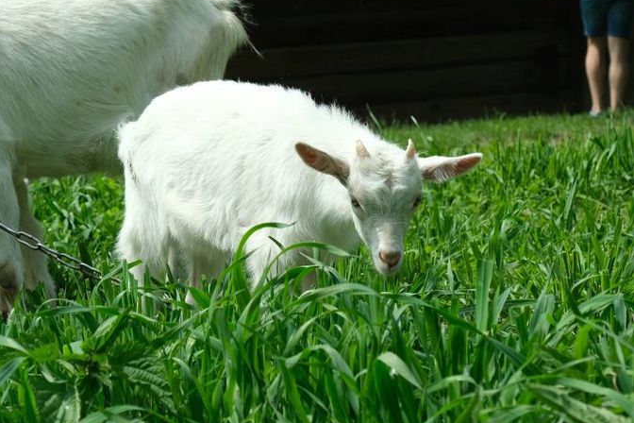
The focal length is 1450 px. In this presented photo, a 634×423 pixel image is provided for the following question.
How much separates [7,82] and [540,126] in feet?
19.4

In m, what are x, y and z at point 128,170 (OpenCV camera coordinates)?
(-0.69, -0.15, 5.31)

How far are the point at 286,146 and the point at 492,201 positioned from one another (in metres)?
2.09

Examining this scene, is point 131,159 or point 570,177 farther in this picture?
point 570,177

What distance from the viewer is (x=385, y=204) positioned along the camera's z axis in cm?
419

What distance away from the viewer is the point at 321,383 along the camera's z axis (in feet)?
10.3

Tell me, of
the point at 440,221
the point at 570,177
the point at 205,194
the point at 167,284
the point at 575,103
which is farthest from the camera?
the point at 575,103

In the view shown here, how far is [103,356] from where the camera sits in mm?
3228

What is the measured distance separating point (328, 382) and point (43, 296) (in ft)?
7.68

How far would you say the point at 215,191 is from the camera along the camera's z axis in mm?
4844

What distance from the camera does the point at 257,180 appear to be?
4.72 m

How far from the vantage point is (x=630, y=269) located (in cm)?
444

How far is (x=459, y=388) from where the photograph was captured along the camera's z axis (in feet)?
10.0

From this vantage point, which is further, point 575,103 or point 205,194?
point 575,103

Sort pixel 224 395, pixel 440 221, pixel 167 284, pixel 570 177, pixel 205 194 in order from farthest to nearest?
pixel 570 177 → pixel 440 221 → pixel 205 194 → pixel 167 284 → pixel 224 395

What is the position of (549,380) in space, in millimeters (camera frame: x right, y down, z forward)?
(460, 333, 2876)

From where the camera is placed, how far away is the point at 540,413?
2921 mm

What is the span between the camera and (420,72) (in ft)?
46.8

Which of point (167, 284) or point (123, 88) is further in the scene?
point (123, 88)

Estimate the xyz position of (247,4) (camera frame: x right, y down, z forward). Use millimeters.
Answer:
(-639, -1907, 13304)

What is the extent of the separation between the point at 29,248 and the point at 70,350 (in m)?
2.83

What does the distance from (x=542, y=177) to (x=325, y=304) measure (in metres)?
3.45

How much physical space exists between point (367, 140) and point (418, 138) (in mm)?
4318
